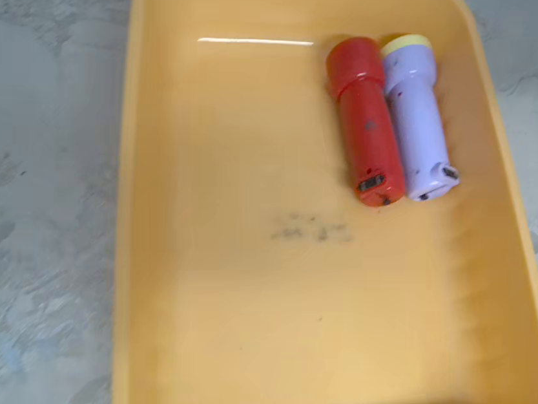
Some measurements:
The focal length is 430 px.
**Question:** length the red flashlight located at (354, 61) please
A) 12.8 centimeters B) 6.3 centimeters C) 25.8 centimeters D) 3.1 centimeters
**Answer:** A

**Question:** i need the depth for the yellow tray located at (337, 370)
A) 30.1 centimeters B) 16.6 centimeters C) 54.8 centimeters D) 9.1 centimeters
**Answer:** A

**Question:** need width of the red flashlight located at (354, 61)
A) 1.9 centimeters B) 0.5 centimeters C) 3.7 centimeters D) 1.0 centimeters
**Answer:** C

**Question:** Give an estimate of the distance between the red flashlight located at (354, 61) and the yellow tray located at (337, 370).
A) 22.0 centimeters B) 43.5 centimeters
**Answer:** A

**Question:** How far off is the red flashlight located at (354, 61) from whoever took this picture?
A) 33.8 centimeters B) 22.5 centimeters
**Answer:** A

